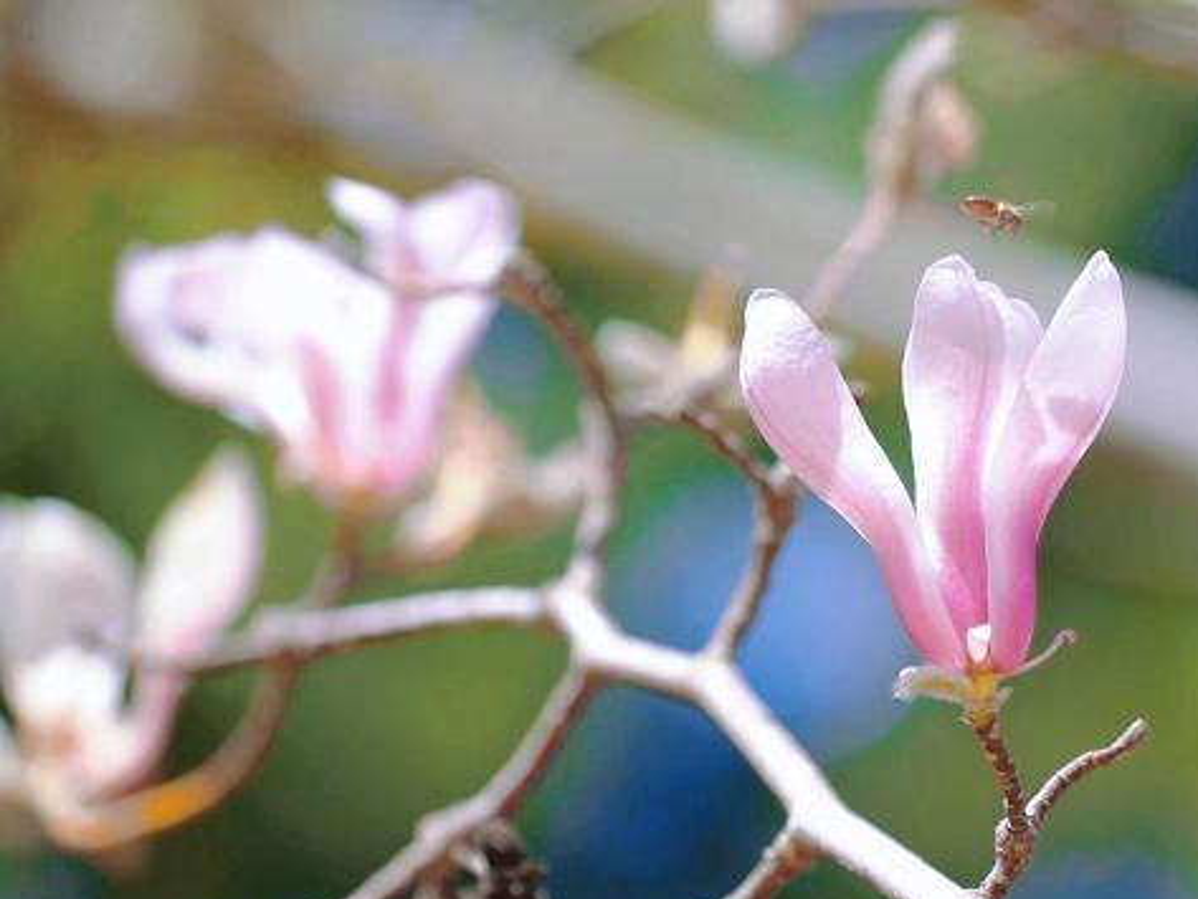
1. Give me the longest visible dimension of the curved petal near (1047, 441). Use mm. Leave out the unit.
70
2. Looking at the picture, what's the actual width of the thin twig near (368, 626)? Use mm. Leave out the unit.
8
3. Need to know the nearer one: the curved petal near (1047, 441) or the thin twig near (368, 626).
curved petal
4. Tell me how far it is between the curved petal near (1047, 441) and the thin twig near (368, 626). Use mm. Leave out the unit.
245
